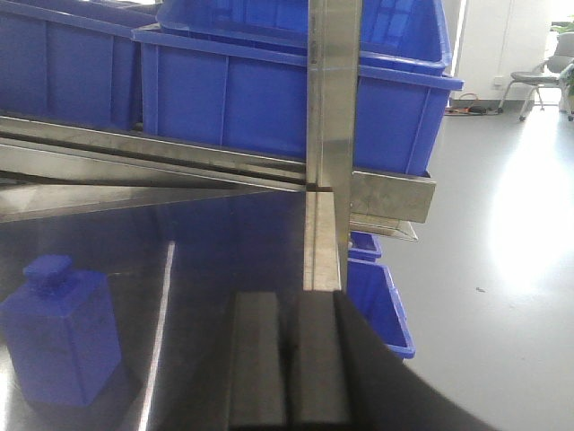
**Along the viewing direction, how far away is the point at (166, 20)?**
63.6 centimetres

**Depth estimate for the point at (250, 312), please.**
10.8 centimetres

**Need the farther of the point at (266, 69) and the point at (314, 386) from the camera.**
the point at (266, 69)

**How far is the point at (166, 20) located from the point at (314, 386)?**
64.8 centimetres

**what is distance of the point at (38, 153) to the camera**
63.8 centimetres

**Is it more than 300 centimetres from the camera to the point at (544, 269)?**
no

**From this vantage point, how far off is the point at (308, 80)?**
58.1 centimetres

